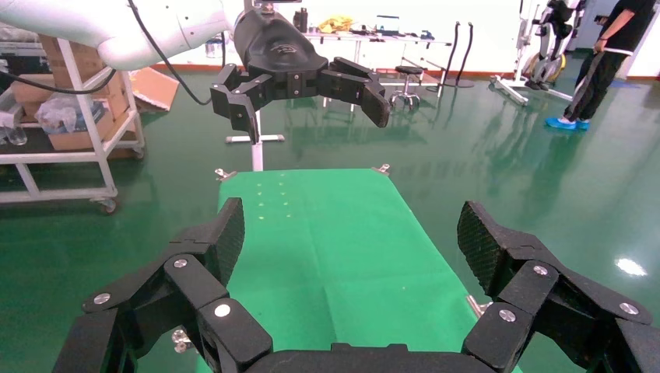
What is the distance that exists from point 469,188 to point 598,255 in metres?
0.861

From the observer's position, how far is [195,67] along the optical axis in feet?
13.505

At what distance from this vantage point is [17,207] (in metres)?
2.018

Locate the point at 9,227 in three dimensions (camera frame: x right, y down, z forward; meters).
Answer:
(-1.788, 0.206, 1.865)

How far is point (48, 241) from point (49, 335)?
658 mm

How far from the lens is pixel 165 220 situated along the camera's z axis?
1.937 meters

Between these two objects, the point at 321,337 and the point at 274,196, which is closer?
the point at 321,337

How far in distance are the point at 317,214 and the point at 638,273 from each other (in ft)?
6.309

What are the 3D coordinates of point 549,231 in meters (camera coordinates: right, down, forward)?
(1.360, 0.257, 2.114)

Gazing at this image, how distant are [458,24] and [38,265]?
14.998ft

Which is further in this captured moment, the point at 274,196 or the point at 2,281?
the point at 2,281

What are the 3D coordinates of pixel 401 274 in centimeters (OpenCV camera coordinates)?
(17.2, 21.1, 84.5)

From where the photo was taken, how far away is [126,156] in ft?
8.446

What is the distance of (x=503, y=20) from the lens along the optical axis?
13.974ft

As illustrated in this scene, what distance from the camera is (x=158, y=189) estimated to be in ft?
7.210

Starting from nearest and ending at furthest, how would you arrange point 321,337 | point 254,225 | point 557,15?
point 321,337, point 254,225, point 557,15

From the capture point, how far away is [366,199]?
1.119m

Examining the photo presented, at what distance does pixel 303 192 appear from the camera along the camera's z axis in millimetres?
1157

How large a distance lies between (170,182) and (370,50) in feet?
9.322

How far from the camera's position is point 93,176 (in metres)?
2.228

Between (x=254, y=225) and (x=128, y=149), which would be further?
(x=128, y=149)

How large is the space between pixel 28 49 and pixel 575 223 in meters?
3.724

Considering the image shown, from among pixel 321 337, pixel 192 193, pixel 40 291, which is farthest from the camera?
pixel 192 193
